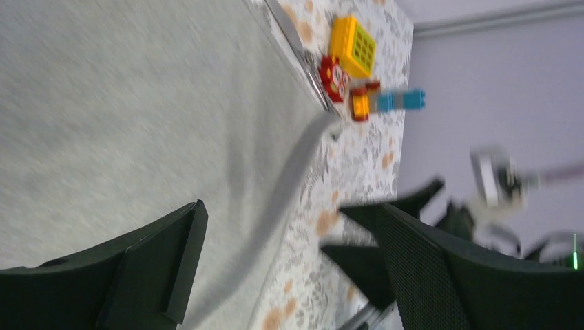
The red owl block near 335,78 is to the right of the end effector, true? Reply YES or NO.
YES
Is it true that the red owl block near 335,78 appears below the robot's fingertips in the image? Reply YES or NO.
NO
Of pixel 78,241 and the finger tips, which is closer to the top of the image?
The finger tips
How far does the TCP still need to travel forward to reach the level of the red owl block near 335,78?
Roughly 0.314 metres
